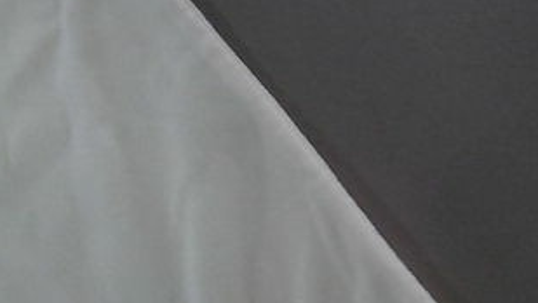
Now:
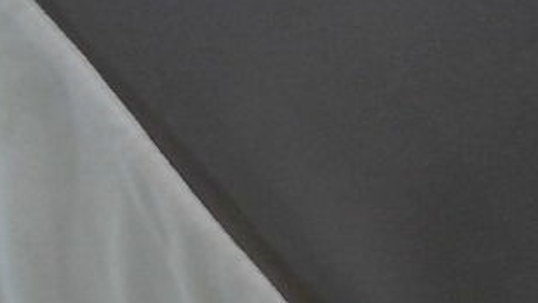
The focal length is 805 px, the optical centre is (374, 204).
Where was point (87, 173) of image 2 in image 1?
[278, 211]
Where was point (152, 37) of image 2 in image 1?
[344, 87]
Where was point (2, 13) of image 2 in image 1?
[199, 58]
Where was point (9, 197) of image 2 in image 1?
[201, 230]
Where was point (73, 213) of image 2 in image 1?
[263, 247]
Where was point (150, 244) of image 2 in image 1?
[337, 280]
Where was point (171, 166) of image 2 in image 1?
[359, 208]
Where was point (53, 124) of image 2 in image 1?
[245, 164]
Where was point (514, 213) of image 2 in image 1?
out of view
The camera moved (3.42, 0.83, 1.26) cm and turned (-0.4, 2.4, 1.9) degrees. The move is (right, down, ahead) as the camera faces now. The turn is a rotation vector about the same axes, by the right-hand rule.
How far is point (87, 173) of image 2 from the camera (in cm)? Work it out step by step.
Same point in image 1: (278, 211)
Lens distortion: small
Corrected for the turn = (278, 211) rotated by (0.4, -2.4, -1.9) degrees = (244, 209)
Parallax in x = 244 - 87 = 157 px
Pixels from centre = 244 - 374 = -130 px
Depth = (focal length * move right - pixels from centre * move ahead) / parallax = (805 * 3.42 - (-130) * 1.26) / 157 = (2753.1 - (-163.8)) / 157 = 2916.9 / 157 = 18.6 cm
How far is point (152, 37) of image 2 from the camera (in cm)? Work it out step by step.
Same point in image 1: (344, 87)
Lens distortion: small
Corrected for the turn = (344, 87) rotated by (0.4, -2.4, -1.9) degrees = (306, 83)
Parallax in x = 306 - 152 = 154 px
Pixels from centre = 306 - 374 = -68 px
Depth = (focal length * move right - pixels from centre * move ahead) / parallax = (805 * 3.42 - (-68) * 1.26) / 154 = (2753.1 - (-85.68)) / 154 = 2838.78 / 154 = 18.4 cm
